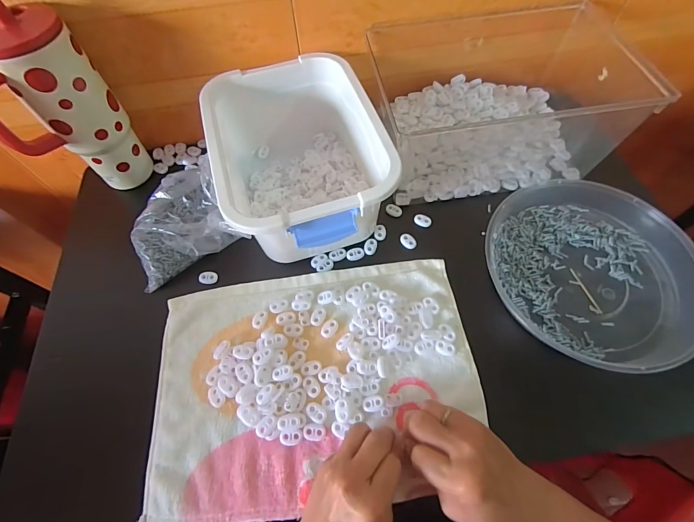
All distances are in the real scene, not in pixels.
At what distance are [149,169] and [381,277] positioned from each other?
0.384 m

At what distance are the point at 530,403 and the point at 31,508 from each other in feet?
2.166

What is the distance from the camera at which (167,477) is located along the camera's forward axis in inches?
13.66

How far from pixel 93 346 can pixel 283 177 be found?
35.0 centimetres

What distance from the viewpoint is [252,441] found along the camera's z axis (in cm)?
35.5

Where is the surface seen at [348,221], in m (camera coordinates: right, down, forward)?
(0.002, -0.043, 0.380)

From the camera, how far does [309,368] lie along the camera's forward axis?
382 mm

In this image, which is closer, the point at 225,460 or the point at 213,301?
the point at 225,460

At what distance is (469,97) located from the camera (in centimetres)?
50.4

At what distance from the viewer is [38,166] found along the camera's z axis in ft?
1.877

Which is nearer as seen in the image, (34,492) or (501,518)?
(501,518)

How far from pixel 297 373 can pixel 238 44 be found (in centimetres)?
40.7

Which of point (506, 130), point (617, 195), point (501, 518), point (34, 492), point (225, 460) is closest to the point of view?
point (501, 518)

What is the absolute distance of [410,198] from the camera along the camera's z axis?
484 millimetres

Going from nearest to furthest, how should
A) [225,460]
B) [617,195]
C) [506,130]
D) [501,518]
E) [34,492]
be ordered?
[501,518], [225,460], [34,492], [617,195], [506,130]

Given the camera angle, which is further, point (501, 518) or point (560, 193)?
point (560, 193)

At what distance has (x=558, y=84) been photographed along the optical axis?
22.21 inches

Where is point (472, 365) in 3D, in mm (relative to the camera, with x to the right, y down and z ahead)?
(133, 110, 377)

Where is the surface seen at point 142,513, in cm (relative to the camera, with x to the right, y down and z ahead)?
(-18.8, 23.1, 33.3)

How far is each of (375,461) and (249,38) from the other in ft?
1.608

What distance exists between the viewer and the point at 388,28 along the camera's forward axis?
0.452 metres

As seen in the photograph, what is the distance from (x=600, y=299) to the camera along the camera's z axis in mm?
414

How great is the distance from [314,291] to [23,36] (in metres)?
0.398
